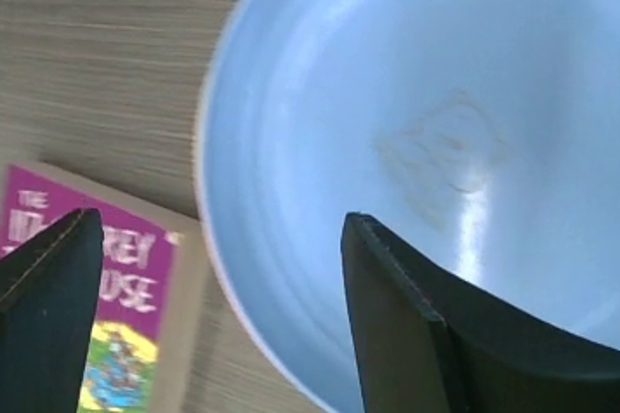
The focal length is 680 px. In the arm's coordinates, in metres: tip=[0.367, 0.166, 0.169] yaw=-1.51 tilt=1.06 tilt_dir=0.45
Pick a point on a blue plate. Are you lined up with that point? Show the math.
Blue plate: at (497, 56)
Where the gripper would land if lowered straight down: (419, 208)
Offset right in the image ~ 0.030 m
Offset up in the image ~ 0.054 m
Image right, in the arm's axes = (cos(yaw), sin(yaw)) = (cos(-1.51), sin(-1.51)) = (0.061, -0.998)
Image up, in the arm's axes = (-sin(yaw), cos(yaw)) = (0.998, 0.061)
Move = offset right * image right + offset up * image up = 0.030 * (0.061, -0.998) + 0.054 * (0.998, 0.061) = (0.056, -0.027) m
Goal = tip + move = (0.367, 0.166) + (0.056, -0.027) = (0.423, 0.139) m
Length of the move = sqrt(0.056**2 + (-0.027)**2) = 0.062 m
Lined up (within 0.02 m)? 0.062 >= 0.02, so no
